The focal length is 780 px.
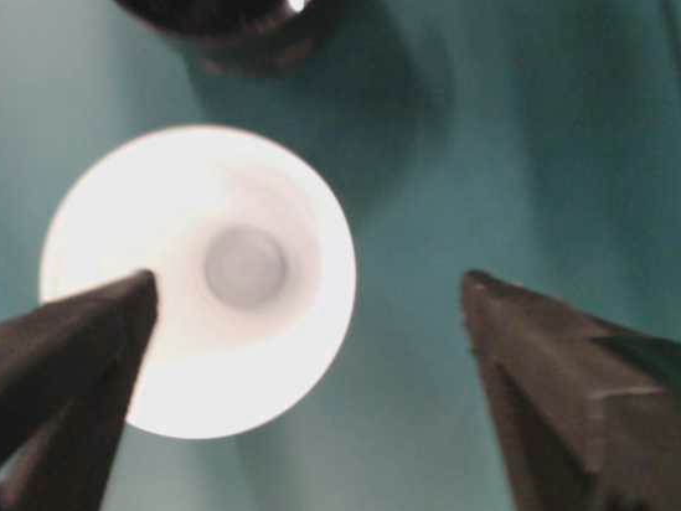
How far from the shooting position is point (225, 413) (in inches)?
8.05

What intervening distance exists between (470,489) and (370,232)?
96 millimetres

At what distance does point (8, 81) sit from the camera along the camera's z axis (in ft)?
0.92

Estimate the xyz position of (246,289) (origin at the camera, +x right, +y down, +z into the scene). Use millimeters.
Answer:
(-33, 12, 271)

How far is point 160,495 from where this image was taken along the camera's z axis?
0.896 feet

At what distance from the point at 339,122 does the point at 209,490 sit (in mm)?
138

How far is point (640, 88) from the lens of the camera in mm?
266

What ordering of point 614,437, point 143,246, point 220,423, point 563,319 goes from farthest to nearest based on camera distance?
point 143,246 → point 220,423 → point 563,319 → point 614,437

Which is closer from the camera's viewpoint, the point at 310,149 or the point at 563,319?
the point at 563,319

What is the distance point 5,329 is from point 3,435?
0.061 feet

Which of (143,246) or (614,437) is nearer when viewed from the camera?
(614,437)

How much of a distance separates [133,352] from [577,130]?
0.651ft

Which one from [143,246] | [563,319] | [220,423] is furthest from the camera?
[143,246]

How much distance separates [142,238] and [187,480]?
0.09m

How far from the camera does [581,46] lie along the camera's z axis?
0.27 meters

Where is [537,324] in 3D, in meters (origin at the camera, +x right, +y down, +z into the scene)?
(0.023, 0.008, 0.089)

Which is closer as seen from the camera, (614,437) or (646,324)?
(614,437)

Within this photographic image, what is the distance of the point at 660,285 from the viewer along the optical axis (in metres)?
0.26

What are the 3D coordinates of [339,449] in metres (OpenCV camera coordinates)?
(0.000, 0.068, 0.270)

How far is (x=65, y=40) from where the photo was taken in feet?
0.91

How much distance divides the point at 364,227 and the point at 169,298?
2.77 inches

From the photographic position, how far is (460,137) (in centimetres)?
26.9

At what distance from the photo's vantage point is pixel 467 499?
26.7cm
